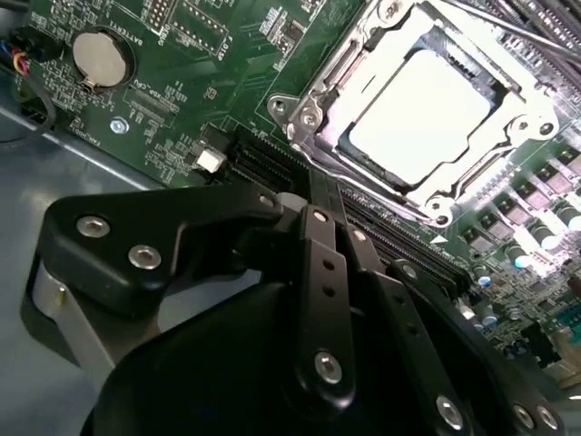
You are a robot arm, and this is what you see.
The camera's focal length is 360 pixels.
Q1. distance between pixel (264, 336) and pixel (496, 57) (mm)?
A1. 129 mm.

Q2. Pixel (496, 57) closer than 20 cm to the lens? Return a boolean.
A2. True

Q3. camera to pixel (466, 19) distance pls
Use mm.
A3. 125 mm.

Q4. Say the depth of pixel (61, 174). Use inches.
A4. 5.9 in.

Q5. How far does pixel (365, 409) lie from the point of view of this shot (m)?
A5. 0.068 m.

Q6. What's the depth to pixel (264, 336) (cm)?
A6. 7.5 cm.

